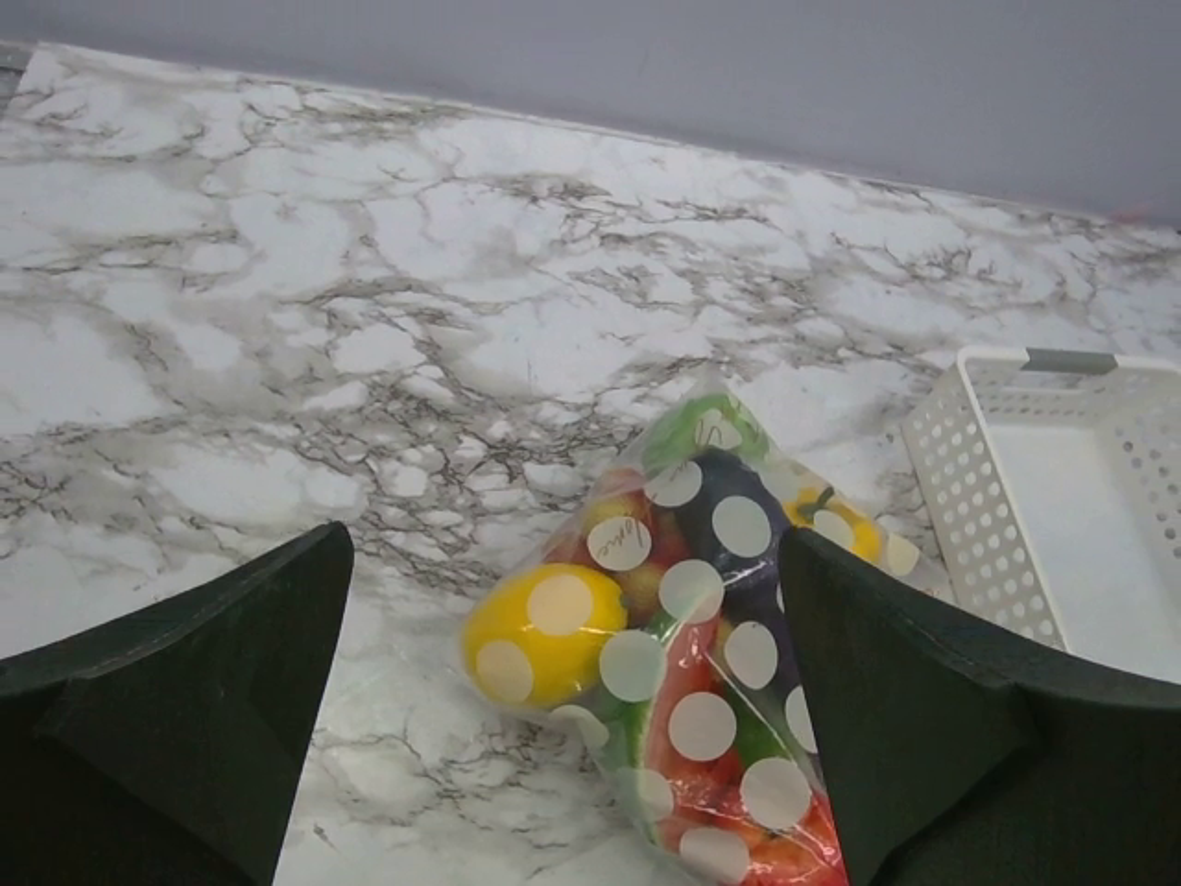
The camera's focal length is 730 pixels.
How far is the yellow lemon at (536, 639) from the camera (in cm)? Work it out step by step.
Actual size ≈ 6.9 cm
Edges: (505, 704), (574, 565)
Apparent size = √((574 - 505)² + (704 - 565)²) = 155 px
Depth = focal length · actual size / apparent size = 730 · 6.9 / 155 = 32.5 cm
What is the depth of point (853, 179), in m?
0.690
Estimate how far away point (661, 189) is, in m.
0.619
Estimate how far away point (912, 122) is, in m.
0.658
